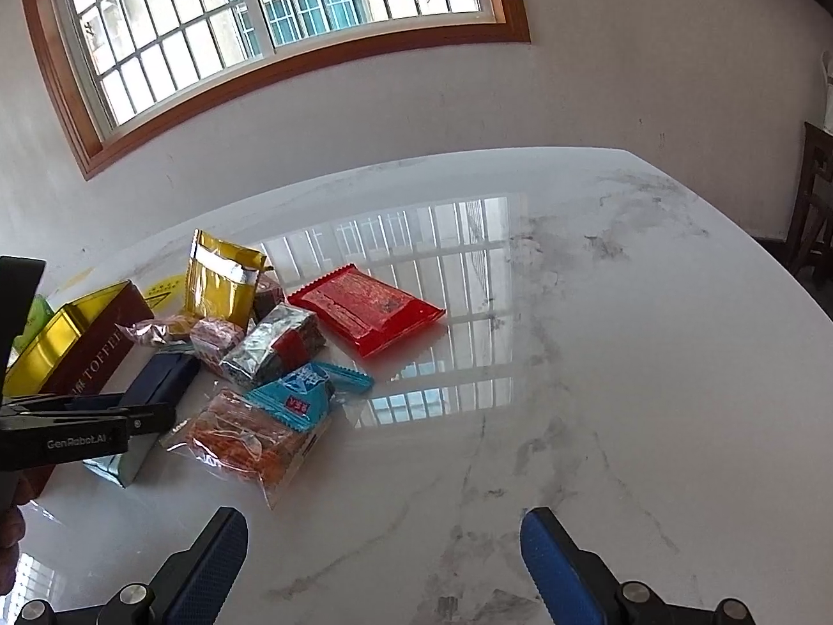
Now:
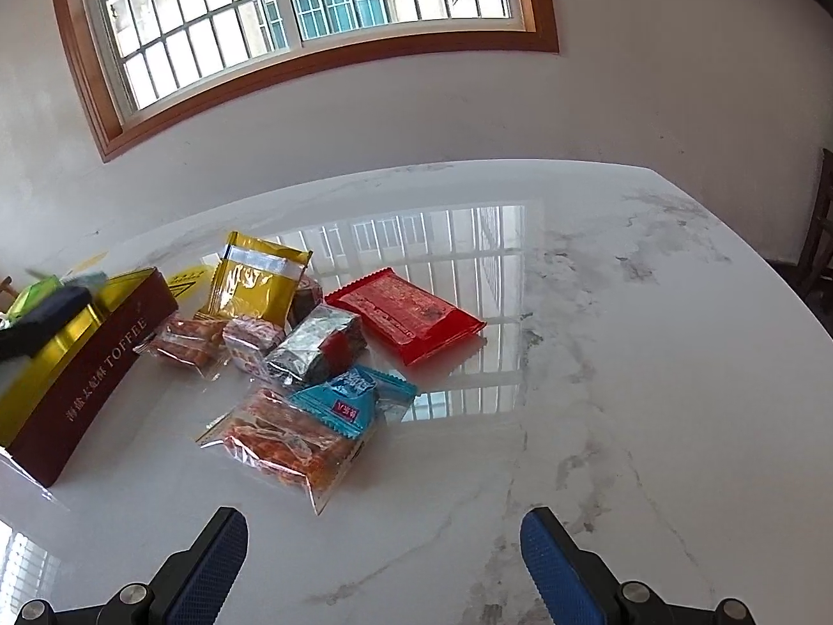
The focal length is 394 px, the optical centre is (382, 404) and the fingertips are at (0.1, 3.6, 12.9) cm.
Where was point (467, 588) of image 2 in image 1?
[423, 581]
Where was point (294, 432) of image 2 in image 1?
[249, 429]
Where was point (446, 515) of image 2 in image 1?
[402, 505]
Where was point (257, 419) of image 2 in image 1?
[217, 419]
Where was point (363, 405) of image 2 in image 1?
[314, 399]
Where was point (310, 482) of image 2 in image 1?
[263, 478]
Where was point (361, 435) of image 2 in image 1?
[312, 428]
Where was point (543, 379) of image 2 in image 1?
[504, 363]
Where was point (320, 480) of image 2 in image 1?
[273, 475]
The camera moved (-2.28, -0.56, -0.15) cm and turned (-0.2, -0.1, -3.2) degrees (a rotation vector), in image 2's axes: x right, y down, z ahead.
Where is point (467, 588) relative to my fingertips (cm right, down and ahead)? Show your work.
In image 1: (423, 581)
Lens distortion: too large to triangulate
Depth ≈ 14.7 cm
Right of the camera ≈ 3.5 cm
Down from the camera ≈ 7.6 cm
Offset = (right, down, depth) - fingertips = (3.5, 7.6, 14.7) - (0.1, 3.6, 12.9) = (3.4, 4.0, 1.8) cm
Would closing now pinch that exact spot? no
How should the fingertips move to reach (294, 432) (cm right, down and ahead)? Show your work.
In image 1: (249, 429)
Lens distortion: too large to triangulate
Depth ≈ 19.6 cm
Right of the camera = (x - centre x) × depth / focal length = (294 - 382) × 19.6 / 394 = -4.4 cm
Down from the camera = (y - centre y) × depth / focal length = (432 - 404) × 19.6 / 394 = 1.4 cm
Offset = (right, down, depth) - fingertips = (-4.4, 1.4, 19.6) - (0.1, 3.6, 12.9) = (-4.5, -2.2, 6.7) cm
Would closing now pinch that exact spot? no
